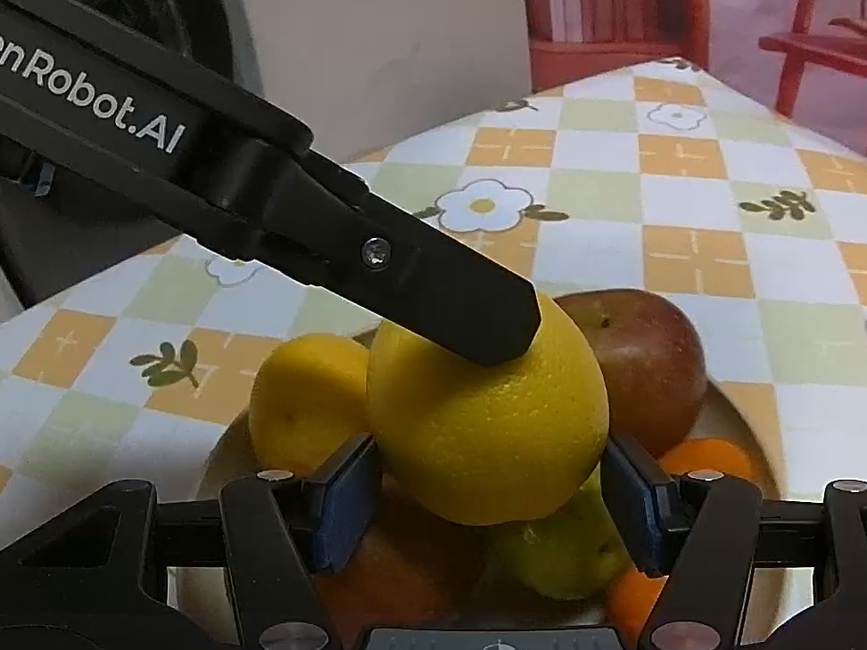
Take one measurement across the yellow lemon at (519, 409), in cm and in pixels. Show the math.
Actual size ≈ 4.7 cm
Edges: (374, 436), (605, 394)
Size in the image = √((605 − 374)² + (436 − 394)²) = 235 px
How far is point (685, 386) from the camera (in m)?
0.199
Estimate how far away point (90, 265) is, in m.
0.903
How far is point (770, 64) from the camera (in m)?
0.700
